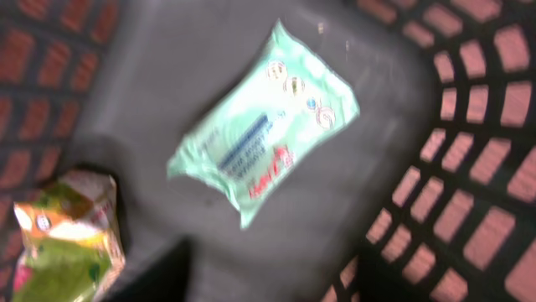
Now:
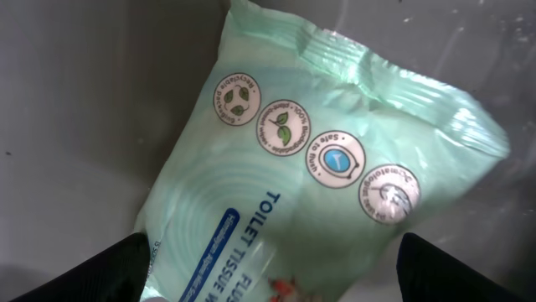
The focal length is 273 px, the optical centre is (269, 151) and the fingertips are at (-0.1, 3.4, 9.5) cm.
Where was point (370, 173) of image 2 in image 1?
[321, 108]
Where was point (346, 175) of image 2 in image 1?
[313, 108]
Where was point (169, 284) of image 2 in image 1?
[217, 154]
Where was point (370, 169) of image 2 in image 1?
[321, 107]
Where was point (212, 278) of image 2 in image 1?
[244, 149]
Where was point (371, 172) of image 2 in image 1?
[321, 108]
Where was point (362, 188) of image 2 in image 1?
[317, 113]
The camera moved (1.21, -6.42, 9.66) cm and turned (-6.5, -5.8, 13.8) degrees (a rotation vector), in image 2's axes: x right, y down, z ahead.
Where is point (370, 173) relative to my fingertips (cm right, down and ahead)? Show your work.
Same point in image 1: (321, 108)
Lens distortion: small
Corrected for the turn = (321, 108) rotated by (6.5, 5.8, -13.8) degrees = (336, 59)
Parallax in y = 59 - 173 = -114 px
Pixels from centre = 59 - 151 = -92 px
Depth = (focal length · move down - pixels from centre · move ahead) / parallax = (273 · (-6.42) - (-92) · 9.66) / (-114) = (-1752.66 - (-888.72)) / (-114) = -863.94 / (-114) = 7.6 cm
Right of the camera = (x - centre x) · depth / focal length = (370 - 269) · 7.6 / 273 = 2.8 cm
Down from the camera = (y - centre y) · depth / focal length = (173 - 151) · 7.6 / 273 = 0.6 cm
Offset = (right, down, depth) - fingertips = (2.8, 0.6, 7.6) - (-0.1, 3.4, 9.5) = (2.9, -2.8, -1.9) cm
Between the fingers? no
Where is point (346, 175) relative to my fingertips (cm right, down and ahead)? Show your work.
Same point in image 1: (313, 108)
Lens distortion: small
Corrected for the turn = (313, 108) rotated by (6.5, 5.8, -13.8) degrees = (327, 61)
Parallax in y = 61 - 175 = -114 px
Pixels from centre = 61 - 151 = -90 px
Depth = (focal length · move down - pixels from centre · move ahead) / parallax = (273 · (-6.42) - (-90) · 9.66) / (-114) = (-1752.66 - (-869.4)) / (-114) = -883.26 / (-114) = 7.7 cm
Right of the camera = (x - centre x) · depth / focal length = (346 - 269) · 7.7 / 273 = 2.2 cm
Down from the camera = (y - centre y) · depth / focal length = (175 - 151) · 7.7 / 273 = 0.7 cm
Offset = (right, down, depth) - fingertips = (2.2, 0.7, 7.7) - (-0.1, 3.4, 9.5) = (2.3, -2.7, -1.8) cm
Between the fingers? no
